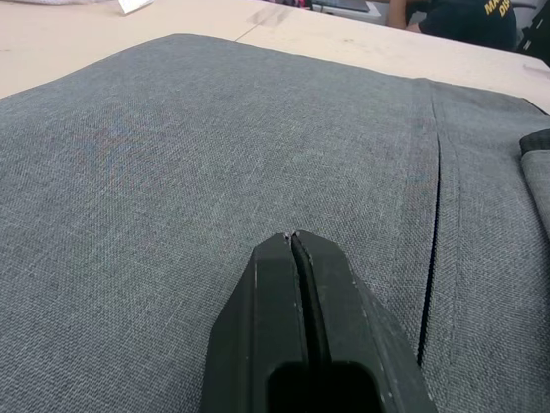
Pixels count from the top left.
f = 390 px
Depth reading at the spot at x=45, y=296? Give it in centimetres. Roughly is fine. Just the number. 9
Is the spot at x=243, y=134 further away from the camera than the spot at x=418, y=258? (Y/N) Y
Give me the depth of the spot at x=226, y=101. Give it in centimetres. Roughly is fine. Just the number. 19
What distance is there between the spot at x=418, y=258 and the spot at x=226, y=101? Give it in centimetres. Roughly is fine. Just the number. 12
